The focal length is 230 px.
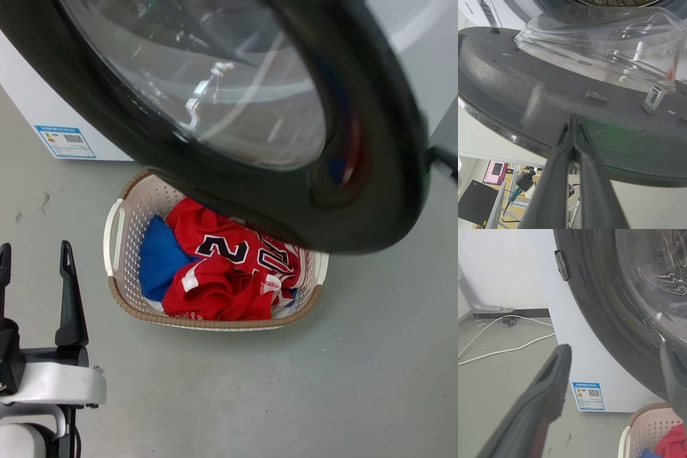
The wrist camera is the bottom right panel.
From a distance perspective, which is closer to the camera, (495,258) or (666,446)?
(666,446)

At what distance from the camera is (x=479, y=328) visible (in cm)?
127.1

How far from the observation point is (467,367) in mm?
1025

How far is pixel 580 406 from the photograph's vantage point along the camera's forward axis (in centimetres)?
64.5

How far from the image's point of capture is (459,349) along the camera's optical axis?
44.98 inches

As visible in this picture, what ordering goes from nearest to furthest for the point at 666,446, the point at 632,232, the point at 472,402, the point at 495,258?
the point at 632,232 < the point at 666,446 < the point at 472,402 < the point at 495,258

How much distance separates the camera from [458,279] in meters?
1.192

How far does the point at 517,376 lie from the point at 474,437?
0.800 feet

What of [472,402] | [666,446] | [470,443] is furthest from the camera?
[472,402]

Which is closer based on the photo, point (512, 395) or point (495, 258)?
point (512, 395)

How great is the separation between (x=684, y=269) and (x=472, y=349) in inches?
39.24

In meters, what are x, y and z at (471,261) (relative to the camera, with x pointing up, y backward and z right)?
(0.381, -1.145, -0.458)

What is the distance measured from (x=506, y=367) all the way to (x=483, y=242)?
0.560 meters

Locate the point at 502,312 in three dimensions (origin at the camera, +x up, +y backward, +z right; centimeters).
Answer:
(15.9, -125.7, -35.1)

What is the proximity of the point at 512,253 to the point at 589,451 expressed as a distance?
34.36 inches

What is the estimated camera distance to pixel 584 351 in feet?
1.670

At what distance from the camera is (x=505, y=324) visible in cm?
126.2

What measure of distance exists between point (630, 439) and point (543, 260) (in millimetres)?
369

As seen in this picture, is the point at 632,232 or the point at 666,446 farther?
the point at 666,446

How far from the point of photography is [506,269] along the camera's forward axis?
112.0 centimetres

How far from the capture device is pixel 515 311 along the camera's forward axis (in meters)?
1.260

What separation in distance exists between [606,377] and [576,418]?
0.201 meters

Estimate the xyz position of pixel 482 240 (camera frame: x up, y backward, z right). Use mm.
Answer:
(447, -1060, -384)
